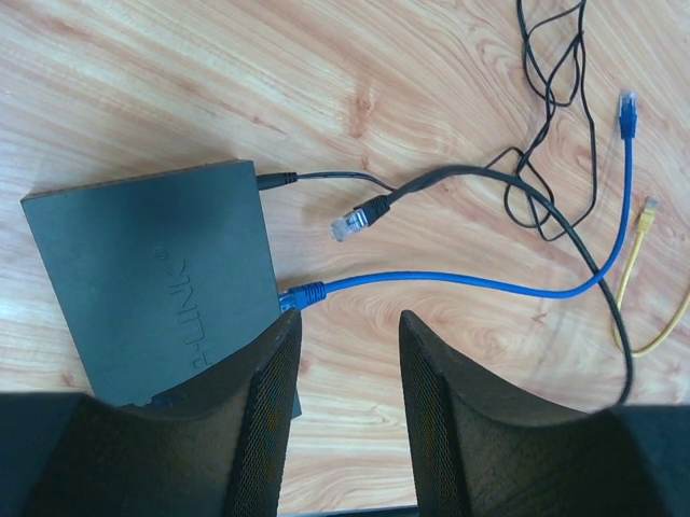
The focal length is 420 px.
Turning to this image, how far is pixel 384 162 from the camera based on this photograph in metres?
0.28

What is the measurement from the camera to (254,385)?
3.23 inches

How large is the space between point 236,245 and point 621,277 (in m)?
0.46

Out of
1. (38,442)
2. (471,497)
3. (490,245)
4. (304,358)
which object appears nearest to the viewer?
(38,442)

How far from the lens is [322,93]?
248mm

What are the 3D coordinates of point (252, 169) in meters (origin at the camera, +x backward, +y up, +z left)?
(-0.212, 0.046, 0.050)

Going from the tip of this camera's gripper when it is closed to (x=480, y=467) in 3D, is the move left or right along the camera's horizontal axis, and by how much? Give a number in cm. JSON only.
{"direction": "right", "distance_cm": 1.8}

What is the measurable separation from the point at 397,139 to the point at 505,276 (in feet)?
0.56

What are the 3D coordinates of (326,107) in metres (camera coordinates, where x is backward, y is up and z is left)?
(-0.252, 0.093, 0.016)

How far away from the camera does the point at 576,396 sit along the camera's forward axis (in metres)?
0.50

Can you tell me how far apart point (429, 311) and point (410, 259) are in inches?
2.03

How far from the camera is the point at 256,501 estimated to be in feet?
0.27

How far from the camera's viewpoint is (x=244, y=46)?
22.0 cm

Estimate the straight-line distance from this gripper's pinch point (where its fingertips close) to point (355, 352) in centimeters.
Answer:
16.5

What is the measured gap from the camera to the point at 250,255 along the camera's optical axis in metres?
0.22

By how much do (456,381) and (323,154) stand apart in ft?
0.65

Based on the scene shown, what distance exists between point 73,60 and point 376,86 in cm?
16.3

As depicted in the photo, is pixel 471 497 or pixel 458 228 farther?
pixel 458 228

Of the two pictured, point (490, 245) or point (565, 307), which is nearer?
point (490, 245)

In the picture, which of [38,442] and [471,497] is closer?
[38,442]

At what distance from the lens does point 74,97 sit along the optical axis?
0.19 m

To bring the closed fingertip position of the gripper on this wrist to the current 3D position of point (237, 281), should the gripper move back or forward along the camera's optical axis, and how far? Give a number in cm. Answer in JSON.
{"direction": "forward", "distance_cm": 7.3}

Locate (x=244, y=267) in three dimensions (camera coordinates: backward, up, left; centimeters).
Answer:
(-22.2, -0.3, 5.7)

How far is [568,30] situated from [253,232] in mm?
317

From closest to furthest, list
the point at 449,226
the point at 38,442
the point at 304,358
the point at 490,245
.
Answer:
1. the point at 38,442
2. the point at 304,358
3. the point at 449,226
4. the point at 490,245

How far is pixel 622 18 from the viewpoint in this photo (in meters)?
0.38

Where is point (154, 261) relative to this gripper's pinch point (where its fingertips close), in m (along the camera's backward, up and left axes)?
(-0.049, 0.021, 0.092)
